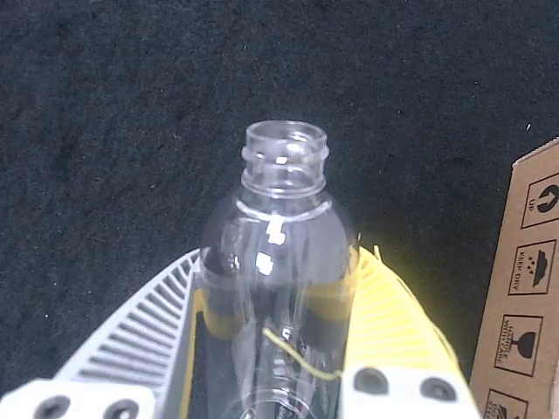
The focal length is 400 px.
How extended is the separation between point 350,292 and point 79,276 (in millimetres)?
123

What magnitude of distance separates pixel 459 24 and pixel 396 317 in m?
0.187

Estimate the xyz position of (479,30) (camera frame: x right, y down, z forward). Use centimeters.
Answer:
(11.4, -9.5, 21.7)

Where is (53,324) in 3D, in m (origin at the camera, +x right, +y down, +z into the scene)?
(-0.090, 0.050, 0.167)

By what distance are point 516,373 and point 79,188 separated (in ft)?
0.660

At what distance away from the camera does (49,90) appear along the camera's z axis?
0.623 ft

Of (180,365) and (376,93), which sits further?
(376,93)

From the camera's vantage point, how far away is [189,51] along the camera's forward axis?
200mm

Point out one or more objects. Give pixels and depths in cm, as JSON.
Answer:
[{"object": "held bottle", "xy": [280, 227], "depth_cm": 10.4}]

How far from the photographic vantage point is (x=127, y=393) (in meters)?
0.074

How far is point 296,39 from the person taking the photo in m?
0.207

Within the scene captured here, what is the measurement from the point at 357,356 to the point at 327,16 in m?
0.182

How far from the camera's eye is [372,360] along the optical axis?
8.7 cm

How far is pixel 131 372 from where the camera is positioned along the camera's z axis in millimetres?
83

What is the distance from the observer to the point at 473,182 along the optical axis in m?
0.196

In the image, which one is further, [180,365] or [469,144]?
[469,144]

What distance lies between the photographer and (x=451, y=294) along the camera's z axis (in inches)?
7.21
